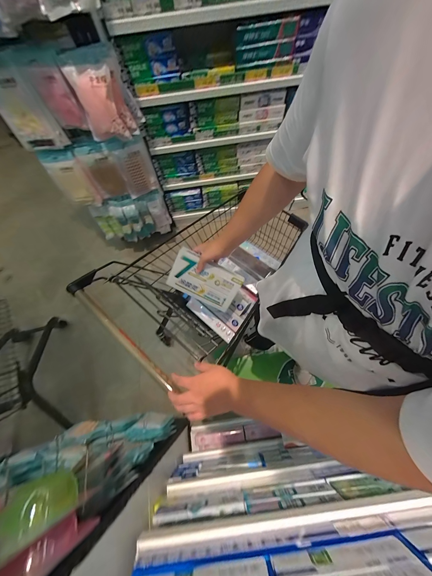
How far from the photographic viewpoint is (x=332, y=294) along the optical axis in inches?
12.33

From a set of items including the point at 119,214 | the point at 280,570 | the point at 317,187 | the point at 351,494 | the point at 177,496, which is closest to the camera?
the point at 317,187

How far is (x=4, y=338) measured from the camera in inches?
47.73

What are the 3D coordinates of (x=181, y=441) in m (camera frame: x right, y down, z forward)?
(-0.162, 0.723, 1.025)

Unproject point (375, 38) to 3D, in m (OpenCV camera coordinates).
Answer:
(0.122, -0.192, 0.167)

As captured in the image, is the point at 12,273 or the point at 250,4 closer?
the point at 250,4

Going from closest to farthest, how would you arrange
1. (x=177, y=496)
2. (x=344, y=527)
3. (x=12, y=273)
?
1. (x=344, y=527)
2. (x=177, y=496)
3. (x=12, y=273)

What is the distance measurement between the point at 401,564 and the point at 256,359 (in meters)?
0.988

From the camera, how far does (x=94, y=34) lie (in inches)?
28.96

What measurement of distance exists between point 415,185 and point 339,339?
0.217 metres

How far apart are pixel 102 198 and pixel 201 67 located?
75.7 cm

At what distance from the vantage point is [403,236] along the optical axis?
0.200m

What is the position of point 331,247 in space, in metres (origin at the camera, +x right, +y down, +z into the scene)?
(0.143, -0.050, 0.268)

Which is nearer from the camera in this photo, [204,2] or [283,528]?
[283,528]

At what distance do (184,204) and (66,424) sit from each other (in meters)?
1.390

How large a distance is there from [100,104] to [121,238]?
2.809 ft

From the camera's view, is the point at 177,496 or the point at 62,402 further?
the point at 62,402

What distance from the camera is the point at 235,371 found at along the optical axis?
1297 mm

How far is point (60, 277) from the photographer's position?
150.2 centimetres

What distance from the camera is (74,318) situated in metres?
1.435

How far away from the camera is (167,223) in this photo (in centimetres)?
141.9

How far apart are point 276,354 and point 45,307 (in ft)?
5.184

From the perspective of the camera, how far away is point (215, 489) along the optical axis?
0.608 meters
